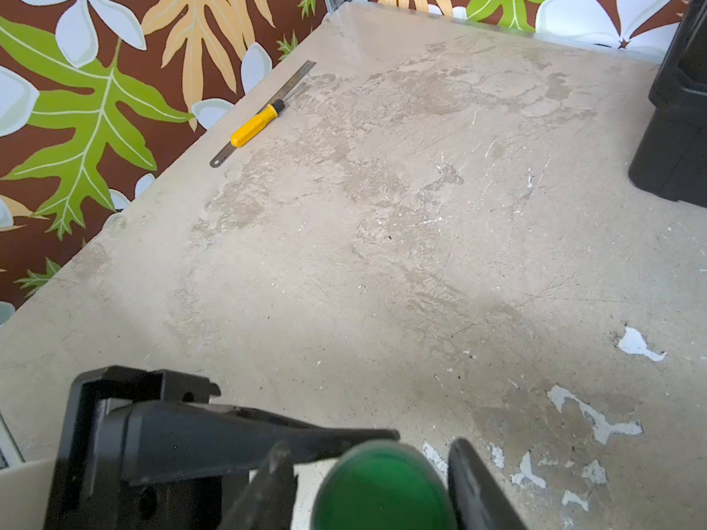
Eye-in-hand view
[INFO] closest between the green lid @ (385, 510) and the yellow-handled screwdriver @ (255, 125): the green lid
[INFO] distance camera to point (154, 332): 395 mm
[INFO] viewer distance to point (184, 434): 115 mm
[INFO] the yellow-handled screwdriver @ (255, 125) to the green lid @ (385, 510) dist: 496 mm
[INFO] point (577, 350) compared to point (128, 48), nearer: point (577, 350)
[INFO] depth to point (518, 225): 353 mm
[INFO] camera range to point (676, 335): 278 mm
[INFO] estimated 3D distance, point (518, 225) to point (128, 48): 508 mm
